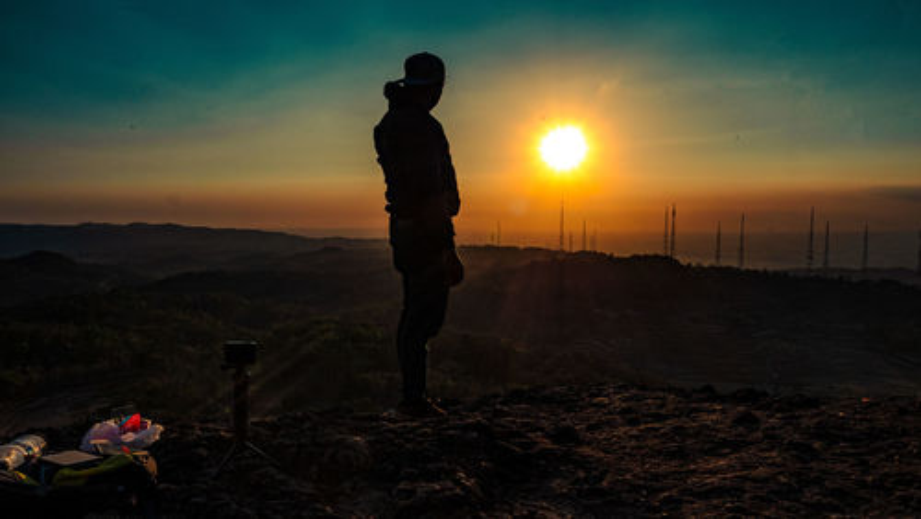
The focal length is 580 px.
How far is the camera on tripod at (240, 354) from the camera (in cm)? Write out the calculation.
Endpoints: (221, 350), (258, 350)
Real span ≈ 24.7 cm
Apparent span = 258 - 221 = 37 px
Depth = focal length * real span / apparent span = 580 * 24.7 / 37 = 387.2 cm
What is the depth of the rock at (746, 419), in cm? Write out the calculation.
Endpoints: (733, 418), (760, 423)
Real span ≈ 25.4 cm
Apparent span = sqrt((760 - 733)^2 + (423 - 418)^2) = 27 px
Depth = focal length * real span / apparent span = 580 * 25.4 / 27 = 545.6 cm
